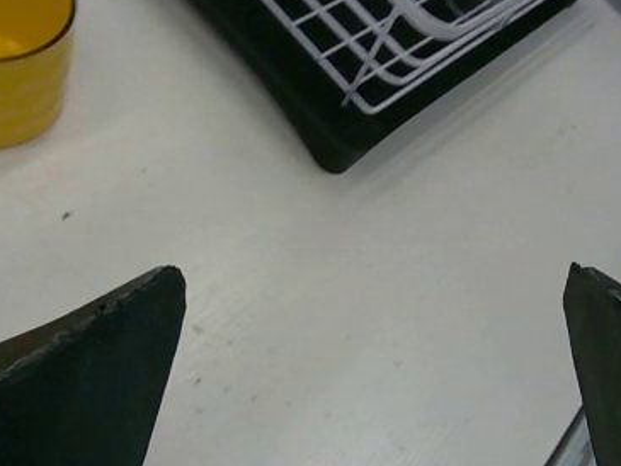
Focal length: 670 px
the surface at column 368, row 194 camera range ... 47.2 centimeters
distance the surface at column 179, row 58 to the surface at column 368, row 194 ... 16.1 centimeters
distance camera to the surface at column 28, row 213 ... 39.0 centimeters
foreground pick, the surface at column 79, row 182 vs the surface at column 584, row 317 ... The surface at column 584, row 317
